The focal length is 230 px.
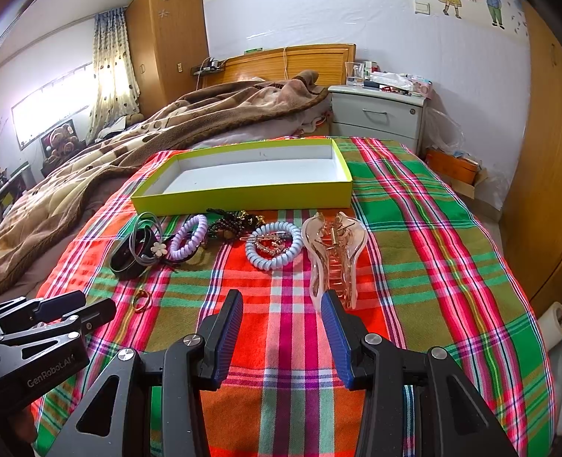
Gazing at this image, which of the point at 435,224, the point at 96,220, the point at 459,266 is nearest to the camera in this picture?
the point at 459,266

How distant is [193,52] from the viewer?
154.5 cm

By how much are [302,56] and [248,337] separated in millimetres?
1545

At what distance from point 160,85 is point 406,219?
2.166 m

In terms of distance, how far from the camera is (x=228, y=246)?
214 millimetres

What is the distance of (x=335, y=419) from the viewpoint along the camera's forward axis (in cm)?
9.3

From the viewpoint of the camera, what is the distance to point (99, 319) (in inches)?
4.51

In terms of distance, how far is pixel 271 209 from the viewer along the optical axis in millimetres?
257

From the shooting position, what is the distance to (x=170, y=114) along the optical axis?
114.2 centimetres

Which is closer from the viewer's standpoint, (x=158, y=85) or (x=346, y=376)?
(x=346, y=376)

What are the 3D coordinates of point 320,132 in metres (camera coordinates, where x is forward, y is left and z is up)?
(0.940, -0.175, 0.428)

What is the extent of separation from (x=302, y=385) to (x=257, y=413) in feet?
0.106

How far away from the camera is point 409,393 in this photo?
0.312ft

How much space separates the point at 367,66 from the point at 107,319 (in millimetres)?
1454

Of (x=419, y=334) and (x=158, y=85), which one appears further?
(x=158, y=85)

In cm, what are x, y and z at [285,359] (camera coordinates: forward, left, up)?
(12.8, -0.3, -8.3)

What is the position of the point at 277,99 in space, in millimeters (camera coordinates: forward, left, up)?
(905, 16, 577)

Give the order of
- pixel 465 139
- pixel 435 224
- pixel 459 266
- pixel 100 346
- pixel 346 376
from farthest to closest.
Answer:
pixel 465 139, pixel 435 224, pixel 459 266, pixel 100 346, pixel 346 376

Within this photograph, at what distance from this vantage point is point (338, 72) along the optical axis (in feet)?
3.480

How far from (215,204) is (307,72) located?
1009 mm

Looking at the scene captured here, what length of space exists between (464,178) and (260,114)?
0.977 meters

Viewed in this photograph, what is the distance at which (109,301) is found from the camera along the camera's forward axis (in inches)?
5.26

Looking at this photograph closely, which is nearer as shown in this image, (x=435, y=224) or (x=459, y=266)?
(x=459, y=266)
